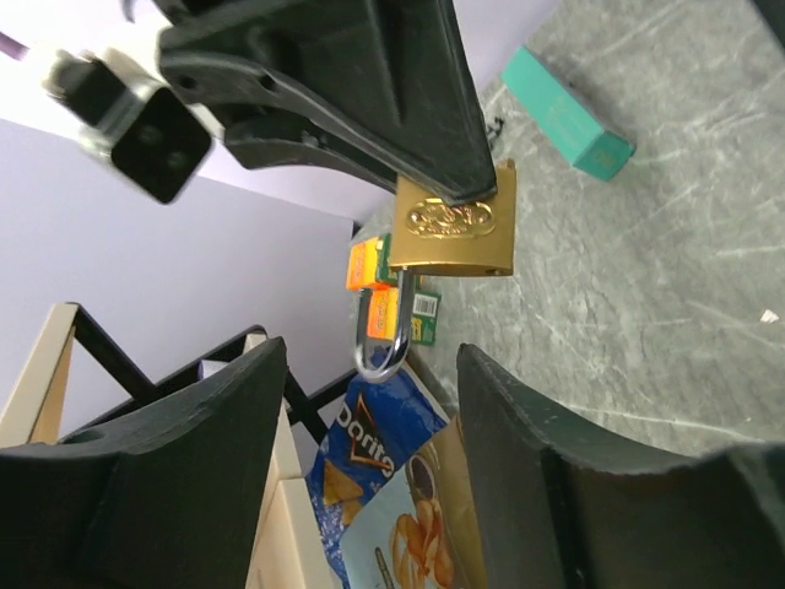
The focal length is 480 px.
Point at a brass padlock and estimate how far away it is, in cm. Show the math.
Position in the image: (439, 239)
Edges: (394, 217), (514, 217)
Size in pixels = 514 - 394 = 120 px
Actual size ≈ 3.6 cm
Depth = focal length × actual size / size in pixels = 480 × 3.6 / 120 = 14.4 cm
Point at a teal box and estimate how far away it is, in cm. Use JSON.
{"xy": [593, 147], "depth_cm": 41.4}
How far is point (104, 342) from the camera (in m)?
0.525
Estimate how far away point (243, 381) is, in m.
0.108
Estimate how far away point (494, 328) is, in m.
0.549
